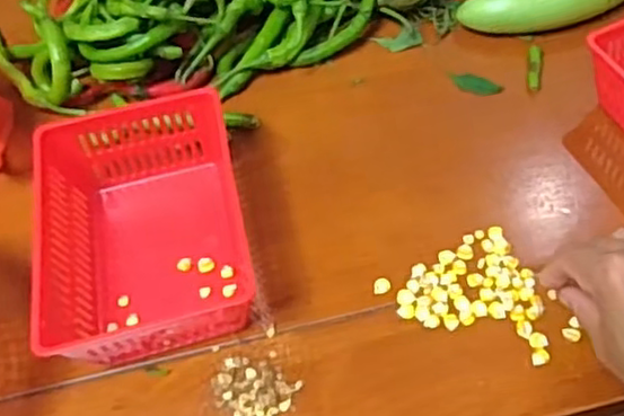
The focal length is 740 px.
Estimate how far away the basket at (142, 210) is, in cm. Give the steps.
Opposite edges: (142, 102), (142, 360)
Actual span ≈ 15.5 cm
Span in pixels = 360 − 102 = 258 px
Distance from the camera = focal length × actual span ÷ span in pixels = 740 × 15.5 ÷ 258 = 44.5 cm
